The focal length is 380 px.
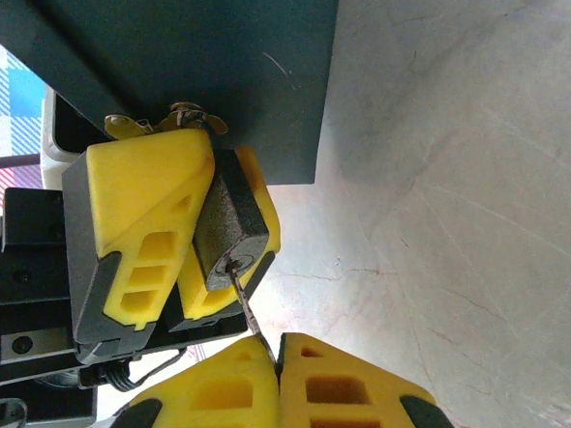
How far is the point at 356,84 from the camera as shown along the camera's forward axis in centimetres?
18.0

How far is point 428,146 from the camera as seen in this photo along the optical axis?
136 mm

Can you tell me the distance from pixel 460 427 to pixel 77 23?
15.8cm

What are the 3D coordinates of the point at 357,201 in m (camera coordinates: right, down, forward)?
(0.034, -0.006, 0.181)

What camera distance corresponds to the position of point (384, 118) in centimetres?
16.0

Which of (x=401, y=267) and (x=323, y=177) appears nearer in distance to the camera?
(x=401, y=267)

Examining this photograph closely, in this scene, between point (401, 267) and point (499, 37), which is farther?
point (401, 267)

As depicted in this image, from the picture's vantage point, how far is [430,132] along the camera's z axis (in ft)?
0.441

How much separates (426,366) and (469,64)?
10.4cm

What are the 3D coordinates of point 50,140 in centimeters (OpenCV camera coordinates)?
(-10.0, -3.1, 15.7)

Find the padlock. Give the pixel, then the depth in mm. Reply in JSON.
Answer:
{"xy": [234, 222], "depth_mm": 95}

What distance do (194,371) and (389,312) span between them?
0.107m

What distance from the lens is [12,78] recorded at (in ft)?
2.264

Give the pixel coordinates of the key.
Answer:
[251, 317]

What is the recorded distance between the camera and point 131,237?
9.7cm

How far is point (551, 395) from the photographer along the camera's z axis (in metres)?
0.097

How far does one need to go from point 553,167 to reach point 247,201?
76mm

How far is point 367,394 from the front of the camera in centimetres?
6.5
